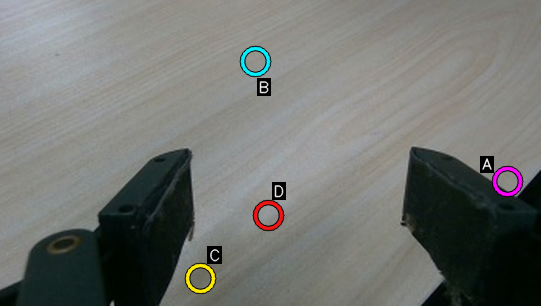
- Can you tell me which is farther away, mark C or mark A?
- mark A
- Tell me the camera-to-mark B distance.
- 16.9cm
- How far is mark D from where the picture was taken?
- 13.1cm
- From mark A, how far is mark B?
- 12.8cm
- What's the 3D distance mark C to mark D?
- 3.3cm
